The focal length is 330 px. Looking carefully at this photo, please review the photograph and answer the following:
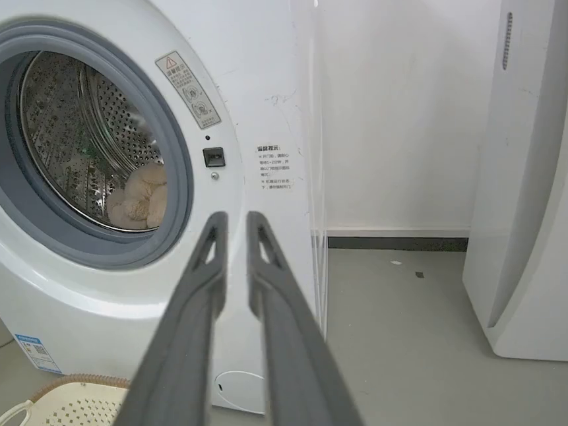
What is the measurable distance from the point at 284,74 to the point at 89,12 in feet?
0.681

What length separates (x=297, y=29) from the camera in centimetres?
26.9

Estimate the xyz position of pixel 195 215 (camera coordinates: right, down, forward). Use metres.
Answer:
(-0.109, 0.003, 0.391)

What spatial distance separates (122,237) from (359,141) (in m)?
0.584

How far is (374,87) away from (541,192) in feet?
1.247

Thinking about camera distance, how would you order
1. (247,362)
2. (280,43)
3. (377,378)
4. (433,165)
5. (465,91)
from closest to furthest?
1. (280,43)
2. (247,362)
3. (377,378)
4. (465,91)
5. (433,165)

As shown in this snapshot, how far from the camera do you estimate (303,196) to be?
336mm

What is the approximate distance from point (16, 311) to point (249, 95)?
1.993 feet

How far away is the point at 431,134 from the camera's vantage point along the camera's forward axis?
78.3 cm

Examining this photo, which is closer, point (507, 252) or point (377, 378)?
point (507, 252)

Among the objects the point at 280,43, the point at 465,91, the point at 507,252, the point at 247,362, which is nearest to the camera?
the point at 280,43

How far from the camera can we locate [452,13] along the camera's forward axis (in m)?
0.656

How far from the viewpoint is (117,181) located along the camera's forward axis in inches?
27.31

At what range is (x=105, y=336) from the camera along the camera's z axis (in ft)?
1.701

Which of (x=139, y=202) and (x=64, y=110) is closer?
(x=64, y=110)

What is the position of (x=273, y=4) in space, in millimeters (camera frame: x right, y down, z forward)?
(-8, -167, 255)

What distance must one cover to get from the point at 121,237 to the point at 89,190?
20.9cm

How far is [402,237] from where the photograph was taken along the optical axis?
93.3cm

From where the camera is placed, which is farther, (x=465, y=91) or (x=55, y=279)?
(x=465, y=91)

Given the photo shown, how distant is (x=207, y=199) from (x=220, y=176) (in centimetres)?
3.7

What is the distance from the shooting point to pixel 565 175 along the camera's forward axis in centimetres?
45.4

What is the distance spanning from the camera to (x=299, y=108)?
29.3 centimetres

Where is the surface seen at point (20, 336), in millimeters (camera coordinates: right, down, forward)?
(-534, 255, 582)
